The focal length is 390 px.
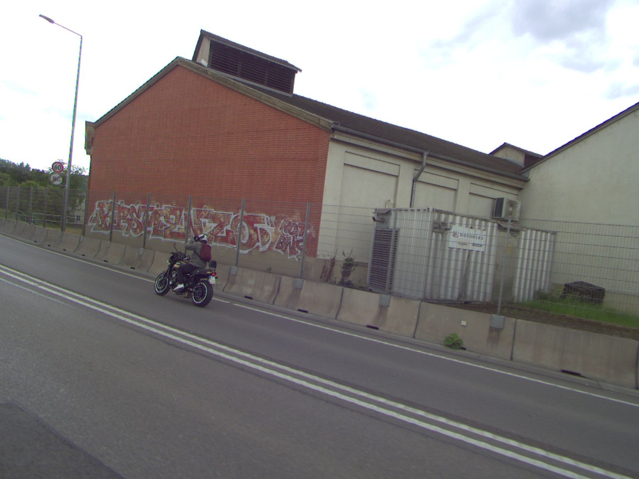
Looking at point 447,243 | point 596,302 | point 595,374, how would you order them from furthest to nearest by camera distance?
point 596,302
point 447,243
point 595,374

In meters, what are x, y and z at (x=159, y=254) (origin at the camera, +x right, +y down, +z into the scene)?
(-5.91, 0.54, 14.34)

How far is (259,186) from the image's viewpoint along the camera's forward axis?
584 inches

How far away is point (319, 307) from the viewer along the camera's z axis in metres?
10.5

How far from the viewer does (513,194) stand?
1814 centimetres

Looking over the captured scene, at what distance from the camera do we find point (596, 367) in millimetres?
7635

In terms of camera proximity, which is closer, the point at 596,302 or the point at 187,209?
the point at 596,302

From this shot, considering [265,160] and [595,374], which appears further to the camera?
[265,160]

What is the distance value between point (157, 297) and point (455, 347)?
703cm

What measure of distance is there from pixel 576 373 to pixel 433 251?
4.26 meters

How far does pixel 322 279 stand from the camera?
43.2 feet

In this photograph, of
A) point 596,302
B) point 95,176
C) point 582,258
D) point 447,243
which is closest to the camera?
point 447,243

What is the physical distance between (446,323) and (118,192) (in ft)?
56.0

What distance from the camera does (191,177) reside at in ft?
54.9

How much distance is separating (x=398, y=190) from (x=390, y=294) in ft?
14.8

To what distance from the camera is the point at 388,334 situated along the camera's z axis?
364 inches

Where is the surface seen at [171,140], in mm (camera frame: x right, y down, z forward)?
(-6677, -4278, 17558)

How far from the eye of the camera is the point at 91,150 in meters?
20.6

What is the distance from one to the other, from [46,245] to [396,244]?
59.7ft

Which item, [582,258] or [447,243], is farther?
[582,258]

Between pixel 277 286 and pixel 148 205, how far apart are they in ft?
23.0

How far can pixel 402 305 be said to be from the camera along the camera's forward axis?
9.51 meters

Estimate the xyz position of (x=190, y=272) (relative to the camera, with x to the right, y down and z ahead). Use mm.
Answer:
(-3081, 750, 9285)
